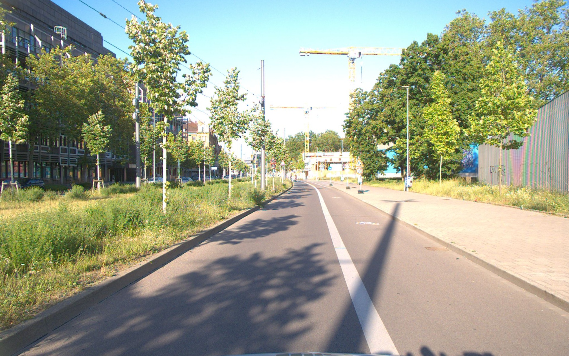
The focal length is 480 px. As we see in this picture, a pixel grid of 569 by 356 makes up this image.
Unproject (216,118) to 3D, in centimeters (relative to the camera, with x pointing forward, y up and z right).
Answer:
(2269, 254, -346)

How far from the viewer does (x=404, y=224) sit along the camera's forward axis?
16050 millimetres

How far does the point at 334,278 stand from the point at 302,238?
4.51 metres

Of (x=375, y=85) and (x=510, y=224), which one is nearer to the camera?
(x=510, y=224)

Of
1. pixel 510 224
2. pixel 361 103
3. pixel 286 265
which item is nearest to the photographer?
pixel 286 265

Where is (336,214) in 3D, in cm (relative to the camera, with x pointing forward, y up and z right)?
(1912, -152, 187)

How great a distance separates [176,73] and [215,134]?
9538 mm

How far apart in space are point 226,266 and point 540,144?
3263cm

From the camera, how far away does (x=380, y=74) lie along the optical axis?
69.3 m

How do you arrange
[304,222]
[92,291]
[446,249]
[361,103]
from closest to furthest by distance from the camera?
1. [92,291]
2. [446,249]
3. [304,222]
4. [361,103]

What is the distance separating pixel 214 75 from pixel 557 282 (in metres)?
9.74

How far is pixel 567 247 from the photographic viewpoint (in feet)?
31.4

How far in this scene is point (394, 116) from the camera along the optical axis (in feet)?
184

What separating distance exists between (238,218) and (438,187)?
21.0 metres

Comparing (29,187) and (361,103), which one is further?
(361,103)

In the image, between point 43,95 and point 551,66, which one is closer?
point 43,95

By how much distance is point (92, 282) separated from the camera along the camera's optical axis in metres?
6.07

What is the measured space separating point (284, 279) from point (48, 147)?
190ft

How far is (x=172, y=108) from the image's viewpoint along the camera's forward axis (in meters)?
13.1

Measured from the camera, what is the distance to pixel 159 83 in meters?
12.9

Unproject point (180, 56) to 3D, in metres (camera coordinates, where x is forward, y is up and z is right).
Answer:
(12.94, 3.05, -2.93)

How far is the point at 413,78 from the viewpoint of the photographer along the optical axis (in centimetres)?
5154

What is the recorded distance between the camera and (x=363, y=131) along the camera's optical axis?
229ft
